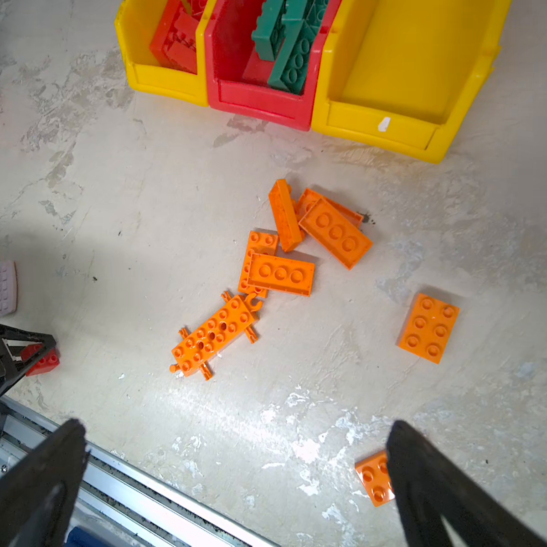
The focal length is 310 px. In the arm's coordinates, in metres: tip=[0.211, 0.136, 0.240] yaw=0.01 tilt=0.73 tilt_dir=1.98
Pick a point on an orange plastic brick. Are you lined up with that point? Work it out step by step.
Orange plastic brick: pixel (428, 329)
Going straight down, the gripper lands at: (309, 369)
Offset right in the picture ~ 0.102 m
Offset up in the picture ~ 0.035 m
Picture right, in the arm's axes = (cos(yaw), sin(yaw)) = (cos(0.01), sin(0.01)) = (1.000, 0.010)
Picture up, in the arm's axes = (-sin(yaw), cos(yaw)) = (-0.010, 1.000)
Move = offset right * picture right + offset up * picture up = 0.102 * (1.000, 0.010) + 0.035 * (-0.010, 1.000) = (0.102, 0.036) m
Goal = tip + move = (0.211, 0.136) + (0.102, 0.036) = (0.313, 0.172) m
Distance to move = sqrt(0.102**2 + 0.036**2) = 0.108 m
Lined up (within 0.02 m)? 0.108 >= 0.02, so no
